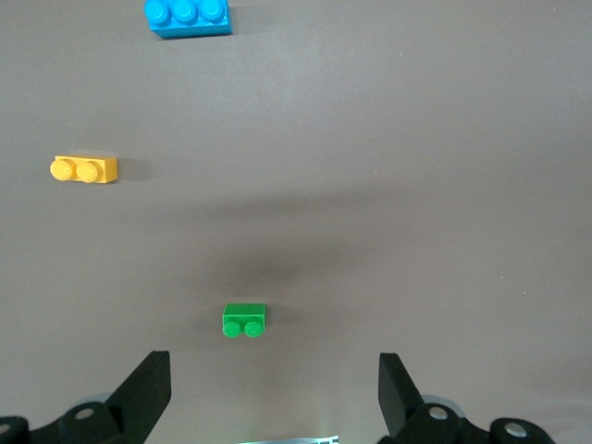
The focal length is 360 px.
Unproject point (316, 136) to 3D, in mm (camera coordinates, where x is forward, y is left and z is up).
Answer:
(509, -25, 127)

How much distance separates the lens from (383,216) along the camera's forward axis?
1.791 feet

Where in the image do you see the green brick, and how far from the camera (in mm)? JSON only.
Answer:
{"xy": [245, 320], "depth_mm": 546}

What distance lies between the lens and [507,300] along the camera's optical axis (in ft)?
1.96

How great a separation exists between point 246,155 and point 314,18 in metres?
0.20

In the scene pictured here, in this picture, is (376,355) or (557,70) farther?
(376,355)

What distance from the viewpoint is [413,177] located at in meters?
0.53

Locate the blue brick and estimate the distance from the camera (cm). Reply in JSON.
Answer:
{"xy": [187, 15], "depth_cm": 41.2}

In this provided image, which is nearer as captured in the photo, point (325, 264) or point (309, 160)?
point (309, 160)

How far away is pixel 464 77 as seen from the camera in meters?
0.50

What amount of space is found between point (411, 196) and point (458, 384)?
362mm

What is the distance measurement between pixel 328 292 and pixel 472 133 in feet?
1.05

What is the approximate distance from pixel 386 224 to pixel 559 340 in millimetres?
390

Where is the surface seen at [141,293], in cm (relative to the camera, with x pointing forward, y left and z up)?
(55.8, 24.7, -10.6)

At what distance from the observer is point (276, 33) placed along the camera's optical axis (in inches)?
18.52

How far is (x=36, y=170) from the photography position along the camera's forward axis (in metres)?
0.50

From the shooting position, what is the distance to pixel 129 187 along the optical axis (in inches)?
20.21

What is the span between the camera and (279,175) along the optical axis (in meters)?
0.52

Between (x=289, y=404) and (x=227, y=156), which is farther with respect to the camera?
(x=289, y=404)

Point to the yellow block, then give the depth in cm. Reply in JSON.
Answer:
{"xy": [84, 168], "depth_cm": 45.1}
